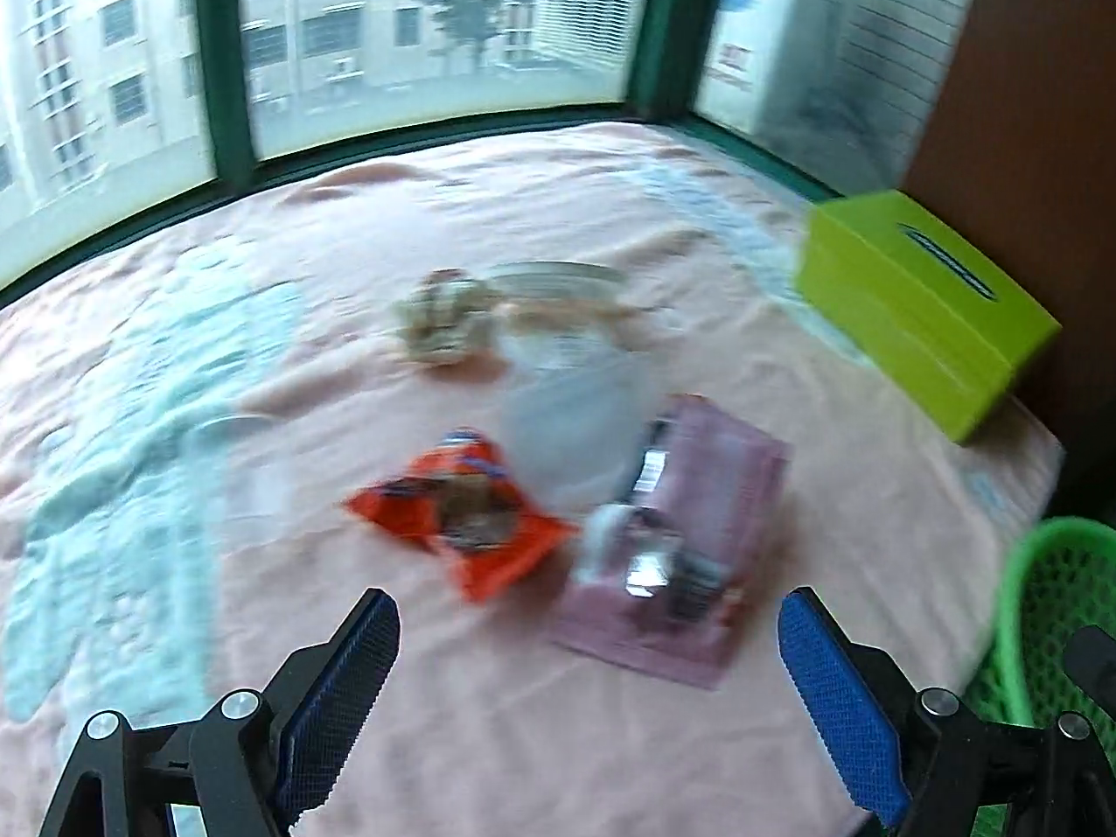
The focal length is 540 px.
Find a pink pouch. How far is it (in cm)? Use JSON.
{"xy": [652, 599], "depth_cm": 22.1}
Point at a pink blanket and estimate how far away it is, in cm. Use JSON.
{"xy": [540, 797], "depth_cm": 18.3}
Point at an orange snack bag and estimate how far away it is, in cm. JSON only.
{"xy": [456, 501], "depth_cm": 23.5}
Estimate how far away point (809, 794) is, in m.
0.188
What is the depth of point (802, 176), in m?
0.635
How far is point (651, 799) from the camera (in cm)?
18.6
